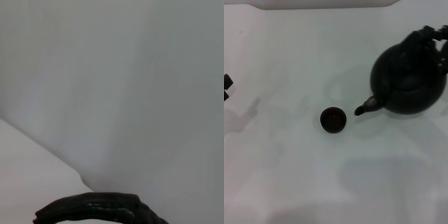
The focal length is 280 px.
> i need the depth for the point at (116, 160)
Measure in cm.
about 57.5 cm
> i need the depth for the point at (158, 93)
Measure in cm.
about 50.6 cm
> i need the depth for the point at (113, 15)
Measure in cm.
about 57.0 cm
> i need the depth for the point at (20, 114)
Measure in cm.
about 81.3 cm
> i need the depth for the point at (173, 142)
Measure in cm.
about 48.9 cm
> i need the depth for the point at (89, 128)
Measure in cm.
about 62.6 cm
